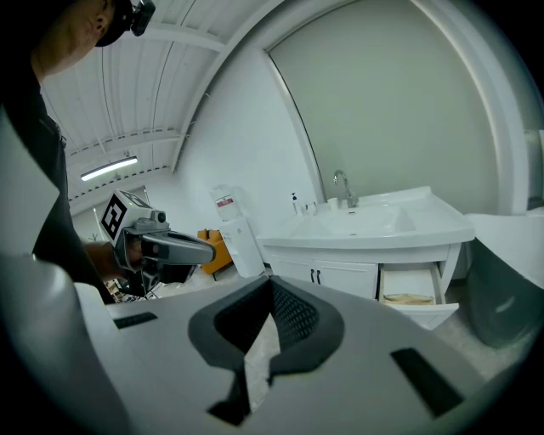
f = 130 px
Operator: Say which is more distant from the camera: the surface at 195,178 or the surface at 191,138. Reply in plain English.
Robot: When the surface at 195,178 and the surface at 191,138 are compared by camera distance, the farther is the surface at 195,178.
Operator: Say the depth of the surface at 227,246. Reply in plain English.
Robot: The z-distance from the camera to the surface at 227,246 is 1.64 metres.
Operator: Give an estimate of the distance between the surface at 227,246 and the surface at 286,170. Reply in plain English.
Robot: A straight line from the surface at 227,246 to the surface at 286,170 would be 1.24 metres long.
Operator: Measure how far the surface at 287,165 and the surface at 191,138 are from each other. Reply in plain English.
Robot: The Euclidean distance from the surface at 287,165 to the surface at 191,138 measures 2.28 metres.
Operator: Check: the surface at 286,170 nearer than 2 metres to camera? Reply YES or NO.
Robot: YES
